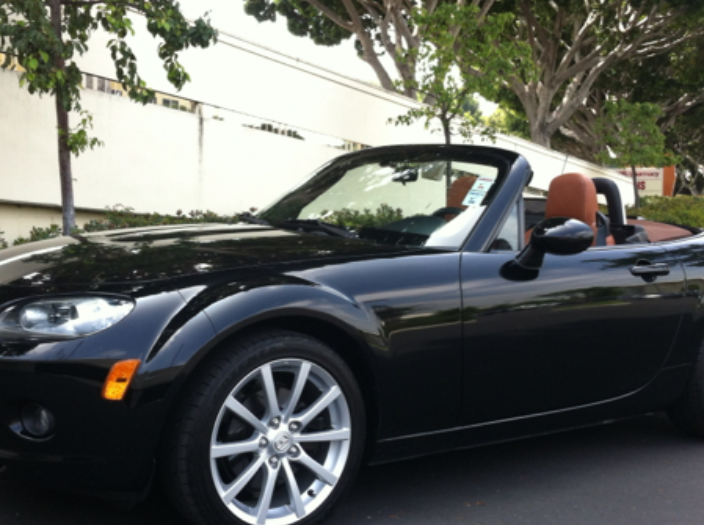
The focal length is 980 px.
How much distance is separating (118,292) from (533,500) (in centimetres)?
195

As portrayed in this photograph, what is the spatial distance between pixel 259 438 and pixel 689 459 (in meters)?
2.49

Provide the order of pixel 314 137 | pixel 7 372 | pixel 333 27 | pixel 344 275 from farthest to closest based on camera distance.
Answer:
pixel 333 27 → pixel 314 137 → pixel 344 275 → pixel 7 372

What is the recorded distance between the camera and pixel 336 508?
3583 millimetres

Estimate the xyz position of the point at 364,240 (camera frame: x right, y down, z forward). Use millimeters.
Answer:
(51, -89, 3960)

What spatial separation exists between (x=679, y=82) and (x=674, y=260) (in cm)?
3368

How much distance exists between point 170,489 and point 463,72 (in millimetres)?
14751

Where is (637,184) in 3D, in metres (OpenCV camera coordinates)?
(9.24, -2.53, 31.80)

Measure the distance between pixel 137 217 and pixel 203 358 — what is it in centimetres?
854

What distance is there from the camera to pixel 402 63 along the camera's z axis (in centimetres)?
1998

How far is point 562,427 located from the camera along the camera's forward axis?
165 inches

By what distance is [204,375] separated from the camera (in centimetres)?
310

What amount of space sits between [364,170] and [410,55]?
14.1 metres

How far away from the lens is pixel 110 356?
295cm

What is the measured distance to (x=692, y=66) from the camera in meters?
32.8

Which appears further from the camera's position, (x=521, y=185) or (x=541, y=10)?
(x=541, y=10)

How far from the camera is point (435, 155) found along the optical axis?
179 inches

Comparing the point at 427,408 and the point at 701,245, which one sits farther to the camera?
the point at 701,245

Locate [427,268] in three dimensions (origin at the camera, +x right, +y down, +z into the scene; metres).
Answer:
(0.29, 0.02, 3.70)

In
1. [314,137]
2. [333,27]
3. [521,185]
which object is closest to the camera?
[521,185]

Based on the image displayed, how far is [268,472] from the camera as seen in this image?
3.25 meters

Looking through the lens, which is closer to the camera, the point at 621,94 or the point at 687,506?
the point at 687,506

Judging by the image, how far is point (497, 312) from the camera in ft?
12.5
